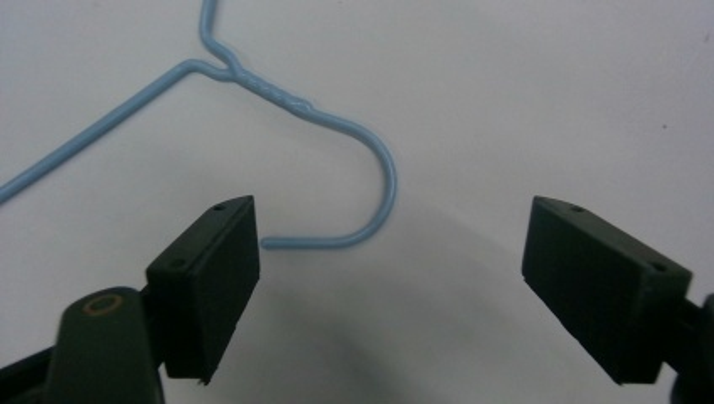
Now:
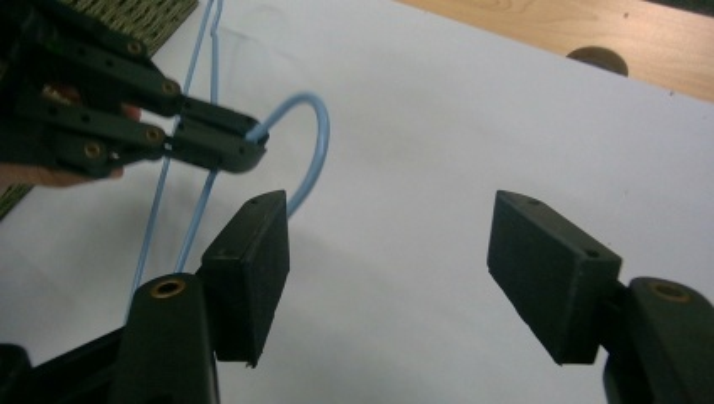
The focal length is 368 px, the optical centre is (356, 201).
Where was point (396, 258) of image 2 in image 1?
[321, 144]
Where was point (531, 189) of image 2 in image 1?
[556, 26]
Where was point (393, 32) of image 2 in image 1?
out of view
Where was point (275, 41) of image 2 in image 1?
out of view
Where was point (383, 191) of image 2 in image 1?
[299, 21]
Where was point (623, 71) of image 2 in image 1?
out of view
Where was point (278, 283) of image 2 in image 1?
on the gripper
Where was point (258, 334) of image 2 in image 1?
on the gripper
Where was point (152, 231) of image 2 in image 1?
out of view
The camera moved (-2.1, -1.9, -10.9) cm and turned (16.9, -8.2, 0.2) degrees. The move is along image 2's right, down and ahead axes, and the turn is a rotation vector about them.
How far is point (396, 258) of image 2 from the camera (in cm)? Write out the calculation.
Match in image 1: (321, 144)
Lens distortion: small
Corrected for the turn = (321, 144) rotated by (-16.9, 8.2, -0.2) degrees = (374, 254)
Shift in x = 374 - 396 = -22 px
Pixels from centre = 374 - 356 = 18 px
Depth = (focal length * move right - pixels from centre * move ahead) / shift = (368 * (-2.1) - 18 * (-10.9)) / (-22) = (-772.8 - (-196.2)) / (-22) = -576.6 / (-22) = 26.2 cm
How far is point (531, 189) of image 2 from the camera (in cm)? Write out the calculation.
Match in image 1: (556, 26)
Lens distortion: small
Corrected for the turn = (556, 26) rotated by (-16.9, 8.2, -0.2) degrees = (607, 136)
Shift in x = 607 - 531 = 76 px
Pixels from centre = 607 - 356 = 251 px
Depth = (focal length * move right - pixels from centre * move ahead) / shift = (368 * (-2.1) - 251 * (-10.9)) / 76 = (-772.8 - (-2735.9)) / 76 = 1963.1 / 76 = 25.8 cm
